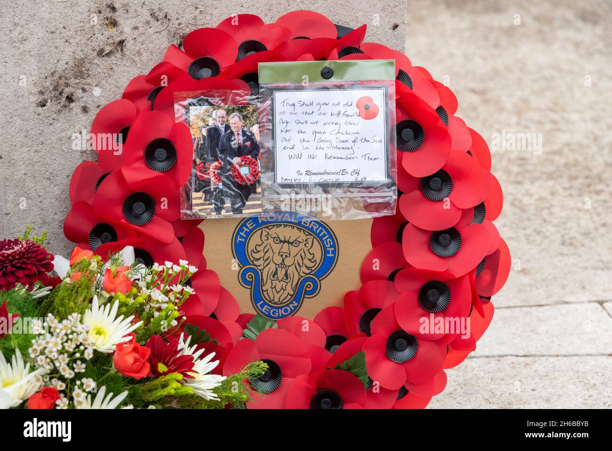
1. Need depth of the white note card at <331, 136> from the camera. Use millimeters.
approximately 861 millimeters
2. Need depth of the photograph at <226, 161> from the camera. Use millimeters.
approximately 859 millimeters
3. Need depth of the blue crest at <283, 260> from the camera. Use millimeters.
approximately 888 millimeters
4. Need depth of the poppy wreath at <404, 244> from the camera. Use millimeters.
approximately 862 millimeters
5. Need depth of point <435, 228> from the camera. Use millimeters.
approximately 856 millimeters
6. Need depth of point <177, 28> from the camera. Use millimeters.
approximately 921 millimeters
